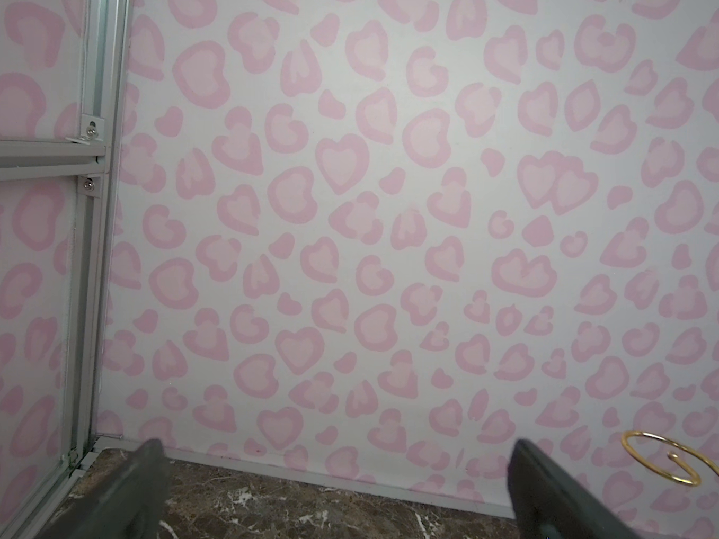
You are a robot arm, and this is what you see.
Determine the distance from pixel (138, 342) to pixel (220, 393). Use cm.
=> 14.0
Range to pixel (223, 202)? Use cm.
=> 46.9
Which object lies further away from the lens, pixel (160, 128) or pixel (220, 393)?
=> pixel (220, 393)
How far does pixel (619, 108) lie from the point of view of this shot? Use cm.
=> 50.7
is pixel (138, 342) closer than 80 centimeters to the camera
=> yes
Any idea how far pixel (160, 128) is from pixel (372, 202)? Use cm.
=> 29.1
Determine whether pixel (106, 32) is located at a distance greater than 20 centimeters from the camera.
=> yes
